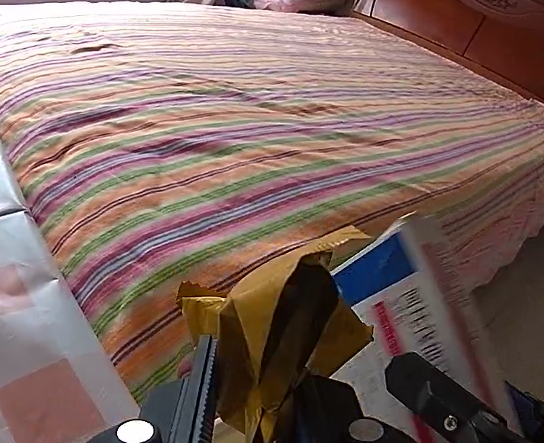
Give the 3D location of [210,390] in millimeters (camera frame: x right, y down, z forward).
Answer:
(-13, 37, 93)

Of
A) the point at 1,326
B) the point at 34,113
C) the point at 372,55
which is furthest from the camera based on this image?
the point at 372,55

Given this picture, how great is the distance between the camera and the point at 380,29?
7.170 ft

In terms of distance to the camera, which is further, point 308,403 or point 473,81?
point 473,81

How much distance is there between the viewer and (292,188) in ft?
1.639

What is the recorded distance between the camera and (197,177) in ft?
1.560

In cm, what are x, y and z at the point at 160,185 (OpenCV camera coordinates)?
(-11.4, -3.7, 44.7)

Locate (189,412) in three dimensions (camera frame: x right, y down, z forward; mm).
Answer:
(-16, 38, 83)

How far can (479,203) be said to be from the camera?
2.366ft

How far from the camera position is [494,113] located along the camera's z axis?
1255mm

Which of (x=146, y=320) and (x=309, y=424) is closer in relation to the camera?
(x=309, y=424)

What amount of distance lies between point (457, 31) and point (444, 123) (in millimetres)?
1326

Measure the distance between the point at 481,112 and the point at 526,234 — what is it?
0.399m

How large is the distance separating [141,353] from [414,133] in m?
0.673

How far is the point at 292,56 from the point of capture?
1117mm

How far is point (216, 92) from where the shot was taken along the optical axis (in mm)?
719

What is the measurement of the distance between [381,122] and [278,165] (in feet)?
1.191

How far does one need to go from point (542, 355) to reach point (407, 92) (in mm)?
846

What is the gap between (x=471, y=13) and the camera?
1.883 m

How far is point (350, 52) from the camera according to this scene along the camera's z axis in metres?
1.401

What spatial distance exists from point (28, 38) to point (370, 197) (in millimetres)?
822

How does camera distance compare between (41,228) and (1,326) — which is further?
(41,228)

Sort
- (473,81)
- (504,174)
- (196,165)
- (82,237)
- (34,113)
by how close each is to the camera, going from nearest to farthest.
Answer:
(82,237), (196,165), (34,113), (504,174), (473,81)
